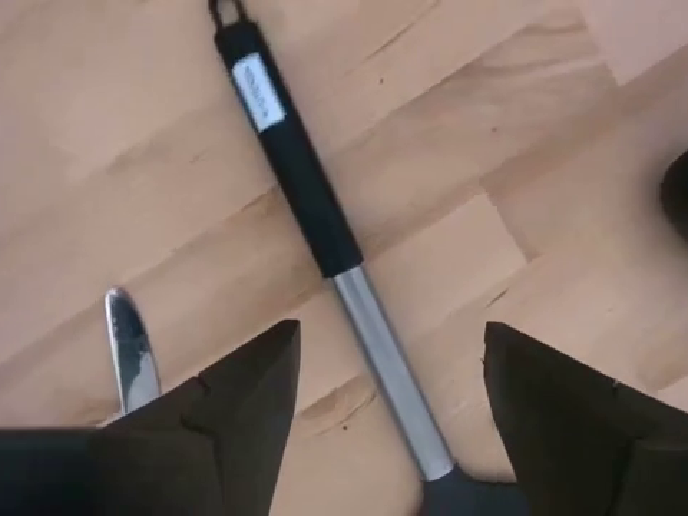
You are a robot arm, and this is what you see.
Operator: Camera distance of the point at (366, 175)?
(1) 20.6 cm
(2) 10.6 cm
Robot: 1
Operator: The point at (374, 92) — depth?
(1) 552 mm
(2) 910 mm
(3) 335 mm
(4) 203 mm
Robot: 4
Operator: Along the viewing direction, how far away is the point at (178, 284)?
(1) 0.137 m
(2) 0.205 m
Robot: 2
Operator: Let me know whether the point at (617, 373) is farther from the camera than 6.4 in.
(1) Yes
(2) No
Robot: 1
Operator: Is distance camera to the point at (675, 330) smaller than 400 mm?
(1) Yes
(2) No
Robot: 1
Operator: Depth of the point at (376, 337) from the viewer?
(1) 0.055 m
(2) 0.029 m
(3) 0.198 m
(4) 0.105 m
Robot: 3
